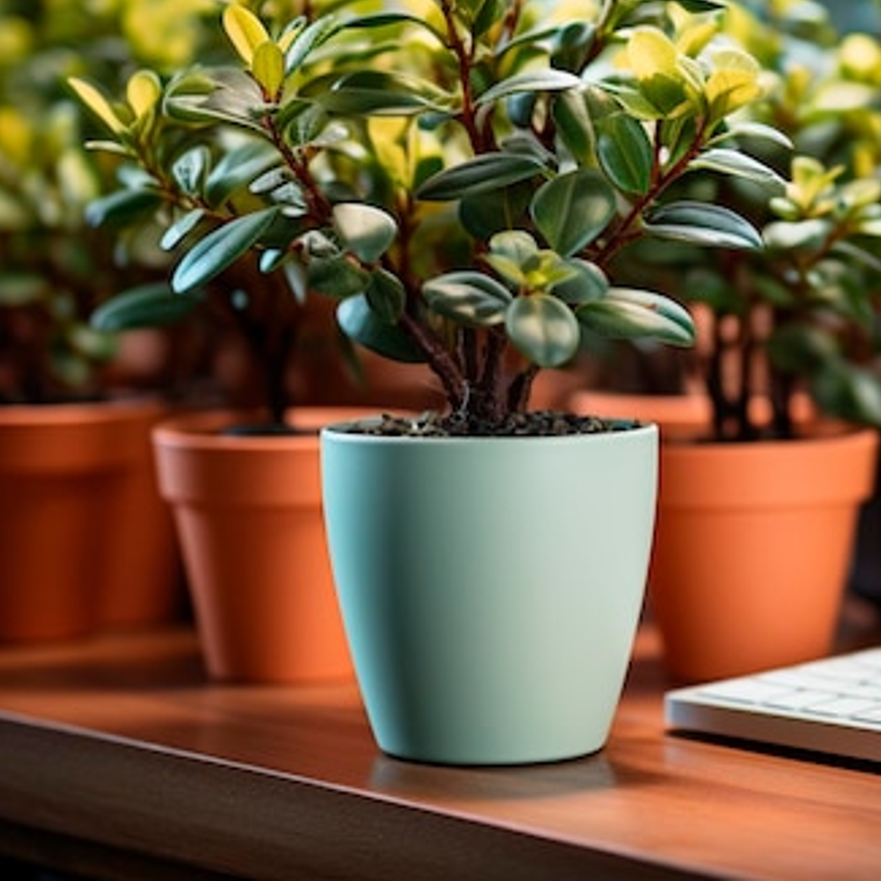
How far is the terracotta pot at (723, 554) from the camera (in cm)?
104.7
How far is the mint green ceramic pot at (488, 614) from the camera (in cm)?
86.1
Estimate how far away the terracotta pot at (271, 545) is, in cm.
105.8
